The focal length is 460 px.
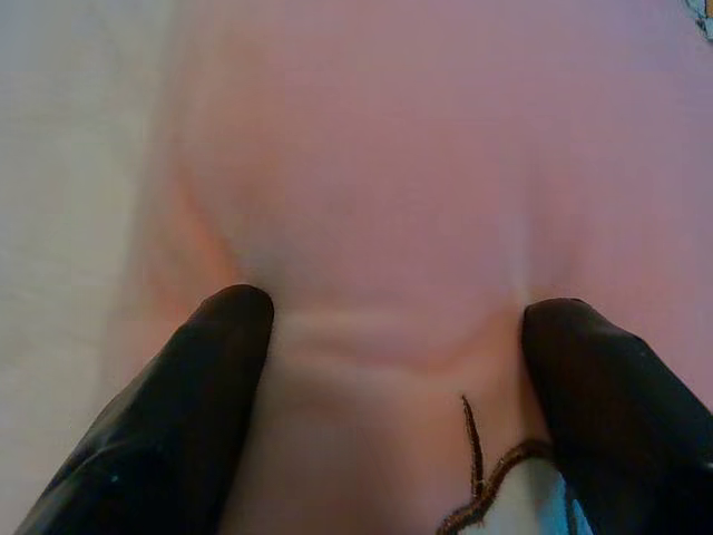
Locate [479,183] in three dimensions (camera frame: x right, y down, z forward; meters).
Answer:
(0.025, -0.018, 0.095)

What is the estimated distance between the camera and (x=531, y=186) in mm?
103

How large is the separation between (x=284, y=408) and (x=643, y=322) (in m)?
0.08

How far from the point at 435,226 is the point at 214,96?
0.06 metres

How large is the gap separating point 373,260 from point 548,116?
5.2 centimetres

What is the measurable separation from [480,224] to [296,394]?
5.1cm

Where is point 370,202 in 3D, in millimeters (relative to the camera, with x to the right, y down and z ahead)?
(3, -14, 97)

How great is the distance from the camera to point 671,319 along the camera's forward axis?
10.3 cm

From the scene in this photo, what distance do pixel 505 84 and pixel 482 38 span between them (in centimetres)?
1.4

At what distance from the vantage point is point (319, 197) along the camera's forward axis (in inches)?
3.81

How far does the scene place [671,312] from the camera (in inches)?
4.10

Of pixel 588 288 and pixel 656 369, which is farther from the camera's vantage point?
pixel 588 288

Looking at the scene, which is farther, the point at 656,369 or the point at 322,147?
the point at 322,147

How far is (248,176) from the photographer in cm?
9.8

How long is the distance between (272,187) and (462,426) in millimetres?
62

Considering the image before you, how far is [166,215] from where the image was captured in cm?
10.9

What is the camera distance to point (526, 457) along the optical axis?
86mm

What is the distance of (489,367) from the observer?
0.294 ft

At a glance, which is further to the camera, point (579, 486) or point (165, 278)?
point (165, 278)

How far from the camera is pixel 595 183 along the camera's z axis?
0.341 ft

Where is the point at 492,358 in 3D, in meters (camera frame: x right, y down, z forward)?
(0.026, 0.017, 0.090)
